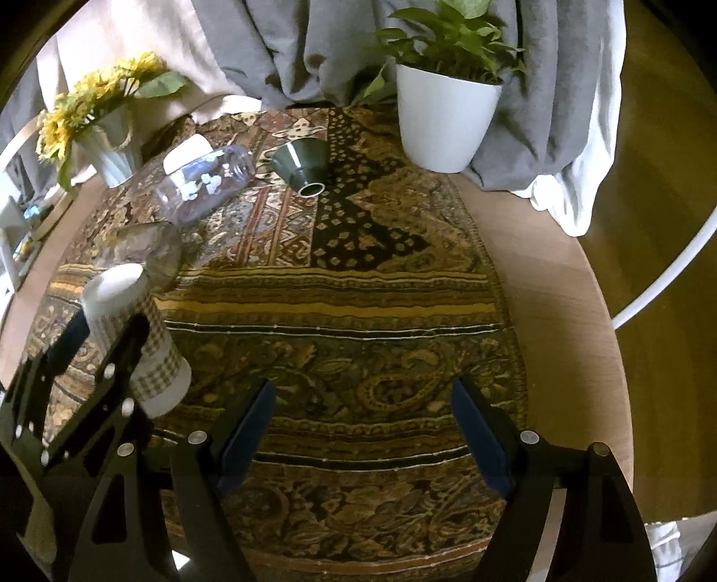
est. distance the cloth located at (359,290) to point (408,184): 17.9 cm
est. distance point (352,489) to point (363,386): 7.6 cm
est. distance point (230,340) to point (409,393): 14.9 cm
